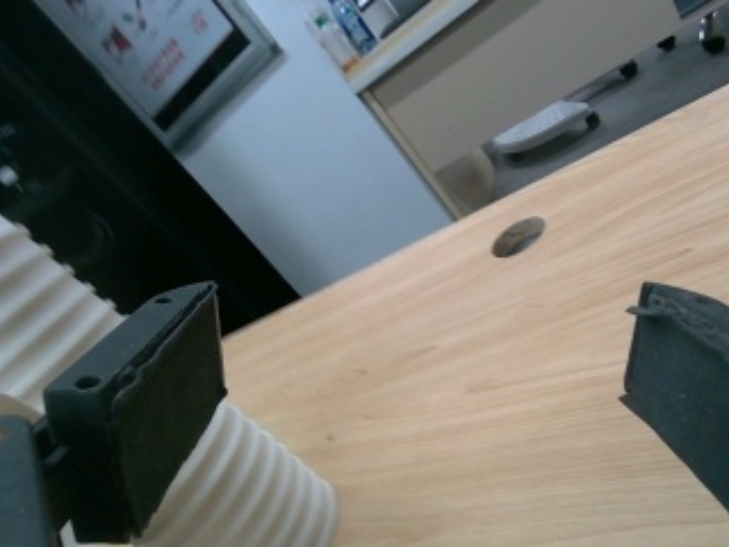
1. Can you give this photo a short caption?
Open gripper over a wooden tabletop
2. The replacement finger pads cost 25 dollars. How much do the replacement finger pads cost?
The replacement finger pads cost 25 dollars.
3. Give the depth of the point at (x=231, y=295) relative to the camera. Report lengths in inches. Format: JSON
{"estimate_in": 64.4}
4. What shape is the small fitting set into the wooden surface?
Round
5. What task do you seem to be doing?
My gripper is open over a table near a white ribbed object, but the exact task isn't clear.
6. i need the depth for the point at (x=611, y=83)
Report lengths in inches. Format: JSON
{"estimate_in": 78.2}
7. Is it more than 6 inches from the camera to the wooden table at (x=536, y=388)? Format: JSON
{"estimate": true}
